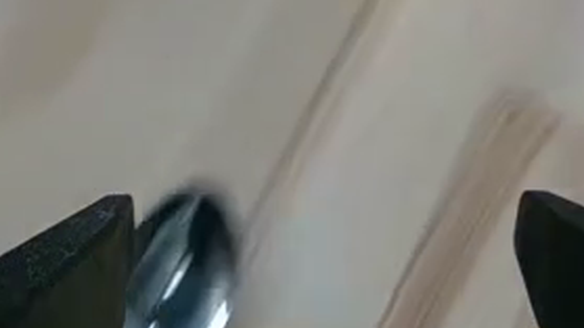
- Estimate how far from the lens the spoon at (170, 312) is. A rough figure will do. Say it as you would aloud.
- twenty centimetres
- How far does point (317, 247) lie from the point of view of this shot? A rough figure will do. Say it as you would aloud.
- twenty-three centimetres
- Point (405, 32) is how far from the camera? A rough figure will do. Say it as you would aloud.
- twenty-six centimetres
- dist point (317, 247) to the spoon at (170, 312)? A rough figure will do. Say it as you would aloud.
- five centimetres
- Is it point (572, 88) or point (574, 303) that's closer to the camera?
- point (574, 303)
